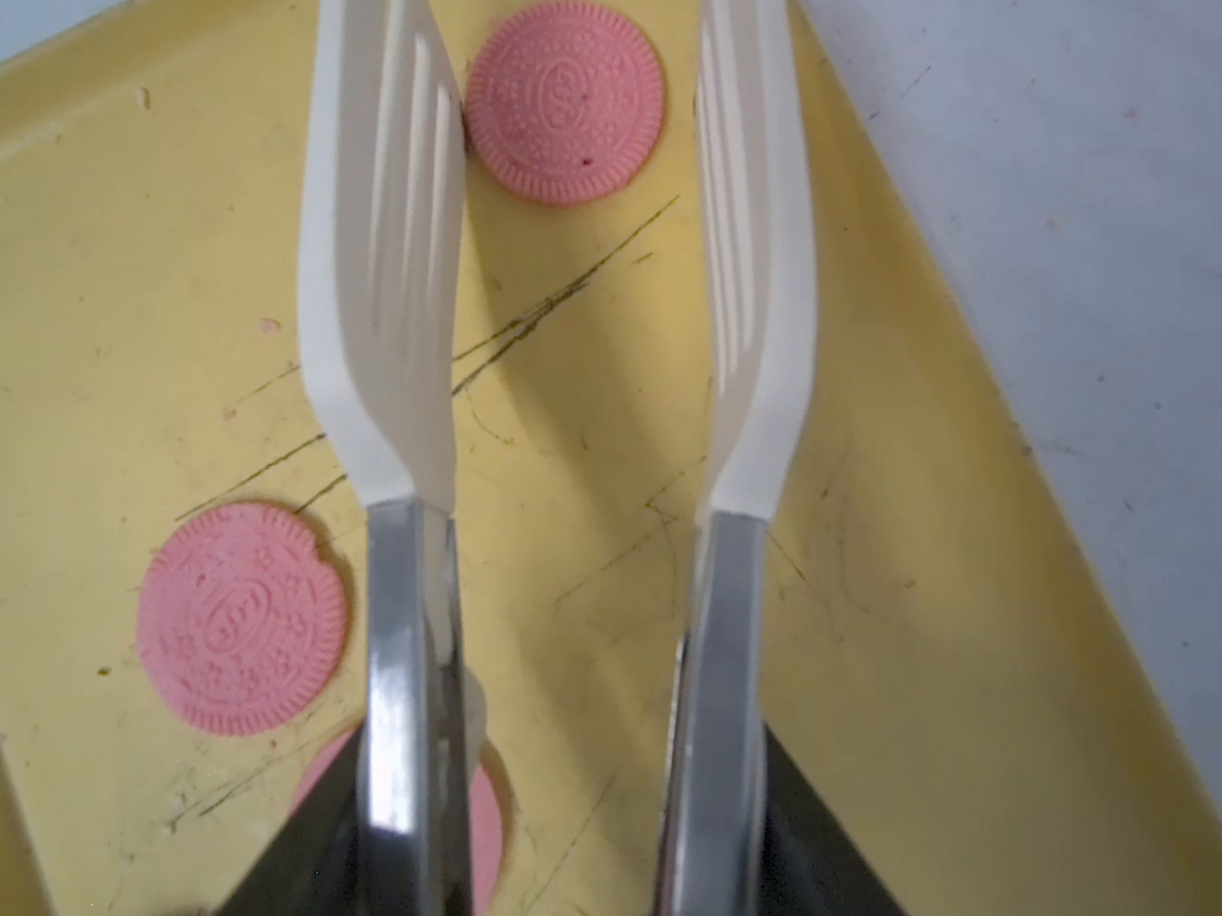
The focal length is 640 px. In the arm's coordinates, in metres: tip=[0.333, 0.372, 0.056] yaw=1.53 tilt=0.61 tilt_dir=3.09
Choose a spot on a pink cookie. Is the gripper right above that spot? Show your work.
Pink cookie: at (241, 609)
Spot straight below the gripper: (562, 676)
Error right in the picture ≈ -0.065 m
Error up in the picture ≈ 0.012 m
Picture right, in the arm's axes = (cos(yaw), sin(yaw)) = (cos(1.53), sin(1.53)) = (0.041, 0.999)
Picture up, in the arm's axes = (-sin(yaw), cos(yaw)) = (-0.999, 0.041)
Move = error right × picture right + error up × picture up = -0.065 × (0.041, 0.999) + 0.012 × (-0.999, 0.041) = (-0.015, -0.064) m
Goal = tip + move = (0.333, 0.372) + (-0.015, -0.064) = (0.318, 0.308) m
Length of the move = √((-0.015)² + (-0.064)²) = 0.066 m
Lined up (within 0.02 m)? 0.066 ≥ 0.02, so no
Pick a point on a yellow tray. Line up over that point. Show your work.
Yellow tray: at (32, 278)
Spot straight below the gripper: (562, 676)
Error right in the picture ≈ -0.118 m
Error up in the picture ≈ 0.078 m
Picture right, in the arm's axes = (cos(yaw), sin(yaw)) = (cos(1.53), sin(1.53)) = (0.041, 0.999)
Picture up, in the arm's axes = (-sin(yaw), cos(yaw)) = (-0.999, 0.041)
Move = error right × picture right + error up × picture up = -0.118 × (0.041, 0.999) + 0.078 × (-0.999, 0.041) = (-0.083, -0.115) m
Goal = tip + move = (0.333, 0.372) + (-0.083, -0.115) = (0.250, 0.257) m
Length of the move = √((-0.083)² + (-0.115)²) = 0.142 m
Lined up before the move (within 0.02 m)? 0.142 ≥ 0.02, so no
